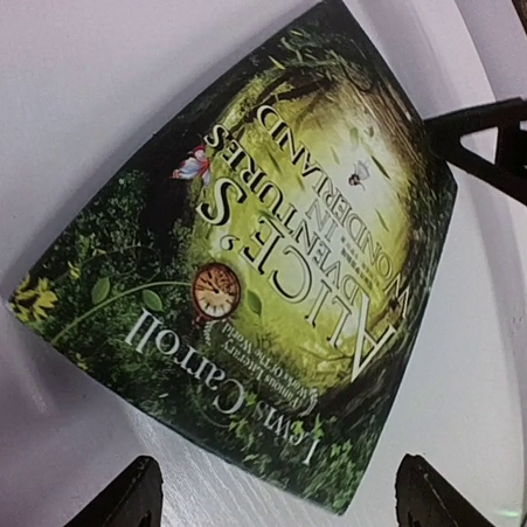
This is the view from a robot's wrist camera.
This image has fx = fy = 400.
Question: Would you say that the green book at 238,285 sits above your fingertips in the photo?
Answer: Yes.

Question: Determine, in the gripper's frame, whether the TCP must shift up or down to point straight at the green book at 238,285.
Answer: Go up.

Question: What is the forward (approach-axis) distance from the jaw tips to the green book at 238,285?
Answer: It's 1.9 in.

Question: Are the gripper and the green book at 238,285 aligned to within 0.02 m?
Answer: No.

